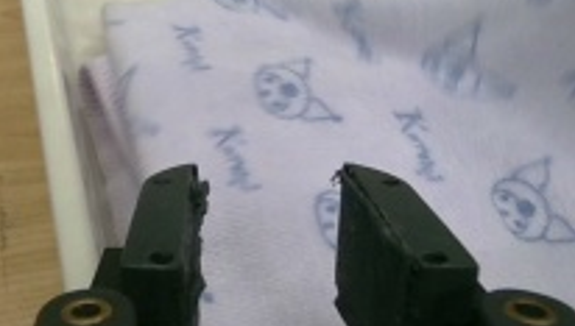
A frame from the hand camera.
[request] i need the depth for the basket wall near (40, 68)
[reply] around 12.1 cm
[request] is the spot at (238, 207) more distant from the lens than the spot at (453, 62)
[reply] no
[request] Between the basket wall near (40, 68) and the cloth near (478, 98), what's the distance?
[reply] around 14.7 cm
[request] Give an estimate of the distance between the spot at (453, 62) and the spot at (238, 207).
[reply] around 10.0 cm
[request] Could you tell me how far apart the spot at (489, 149) and the spot at (528, 1) really are?
[reply] around 5.5 cm
